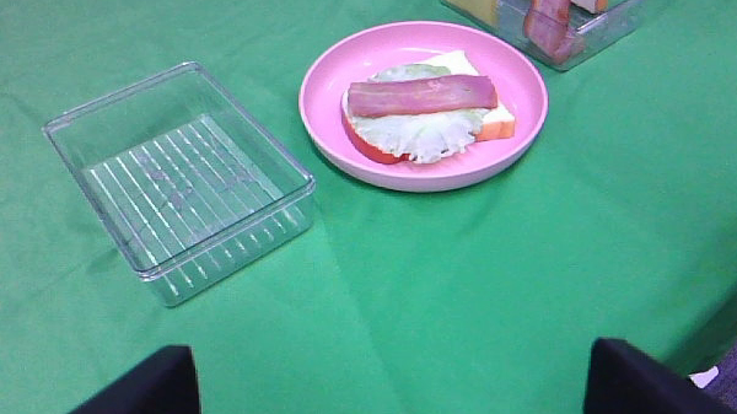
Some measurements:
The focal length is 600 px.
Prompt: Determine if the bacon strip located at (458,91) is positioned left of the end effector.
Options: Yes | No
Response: No

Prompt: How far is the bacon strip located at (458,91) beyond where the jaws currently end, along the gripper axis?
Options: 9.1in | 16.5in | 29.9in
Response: 16.5in

